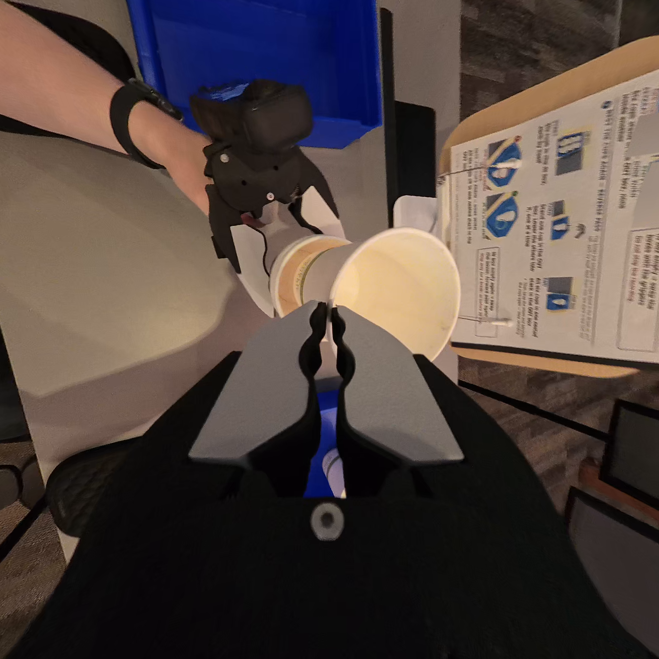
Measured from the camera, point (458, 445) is 6.6 centimetres away.
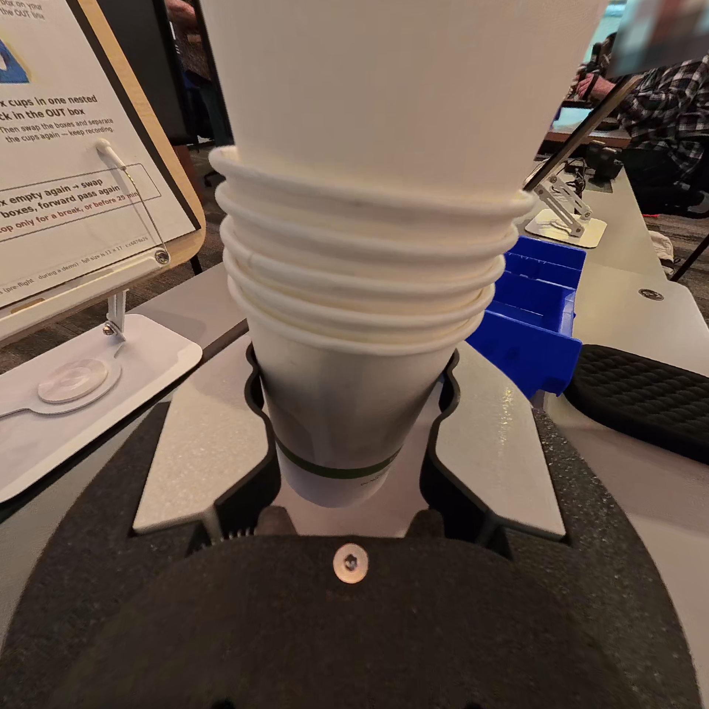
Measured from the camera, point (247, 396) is 9.0 centimetres away.
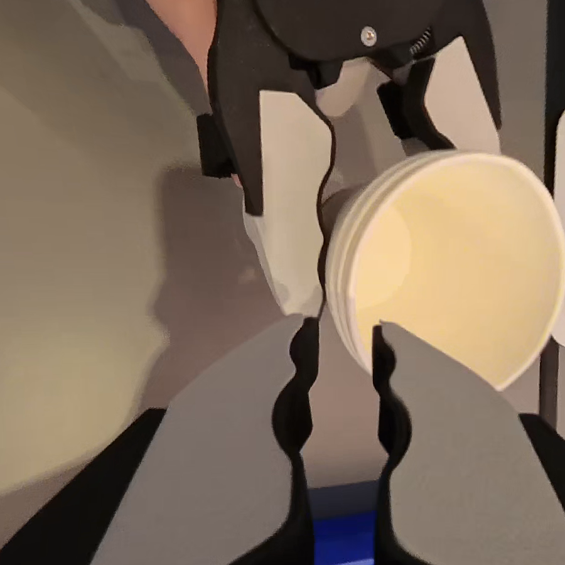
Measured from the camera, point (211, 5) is 20.4 centimetres away.
